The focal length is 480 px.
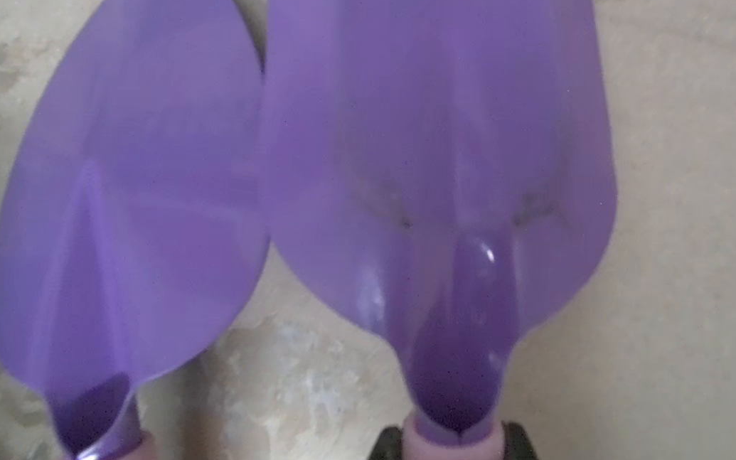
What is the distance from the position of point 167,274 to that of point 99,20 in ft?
0.220

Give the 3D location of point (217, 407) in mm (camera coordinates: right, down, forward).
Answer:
(-35, 40, 129)

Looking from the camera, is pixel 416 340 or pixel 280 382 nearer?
pixel 416 340

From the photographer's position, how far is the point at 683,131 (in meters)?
0.094

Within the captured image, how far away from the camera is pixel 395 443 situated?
9.1 cm

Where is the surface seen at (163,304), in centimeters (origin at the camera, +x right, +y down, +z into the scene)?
(-3.9, 1.3, 10.4)

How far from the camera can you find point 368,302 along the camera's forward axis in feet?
0.279

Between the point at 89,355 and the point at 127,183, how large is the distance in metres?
0.033

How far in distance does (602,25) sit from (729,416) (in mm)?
84

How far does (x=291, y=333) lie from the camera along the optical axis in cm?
12.3

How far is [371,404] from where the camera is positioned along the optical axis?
0.385 ft

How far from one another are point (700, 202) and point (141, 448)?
0.413 ft

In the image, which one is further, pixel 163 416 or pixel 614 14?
pixel 163 416

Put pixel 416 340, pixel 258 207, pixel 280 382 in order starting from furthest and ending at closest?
pixel 280 382, pixel 258 207, pixel 416 340

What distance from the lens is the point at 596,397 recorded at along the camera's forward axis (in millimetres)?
101

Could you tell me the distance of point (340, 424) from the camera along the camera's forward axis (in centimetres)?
12.0

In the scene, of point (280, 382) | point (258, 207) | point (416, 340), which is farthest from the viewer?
point (280, 382)

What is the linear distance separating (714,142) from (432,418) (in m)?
0.080

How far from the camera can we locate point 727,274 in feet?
0.303

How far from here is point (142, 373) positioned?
0.341ft

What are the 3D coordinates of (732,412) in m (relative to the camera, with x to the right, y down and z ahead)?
(0.078, 0.036, 0.093)

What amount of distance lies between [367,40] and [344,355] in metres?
0.068

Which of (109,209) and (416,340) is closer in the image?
(416,340)
